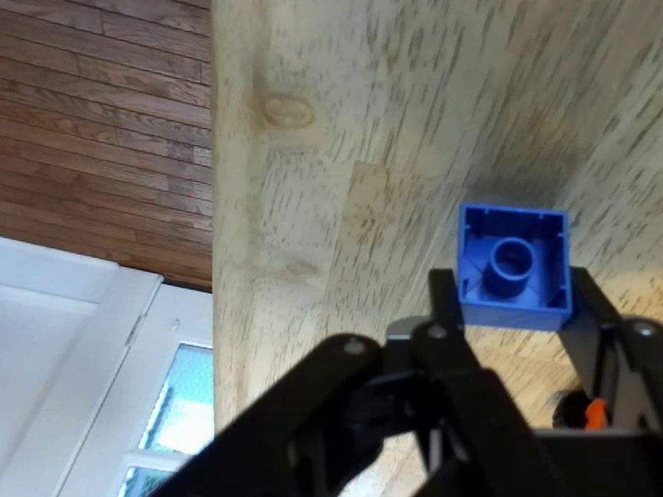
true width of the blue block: 31 millimetres
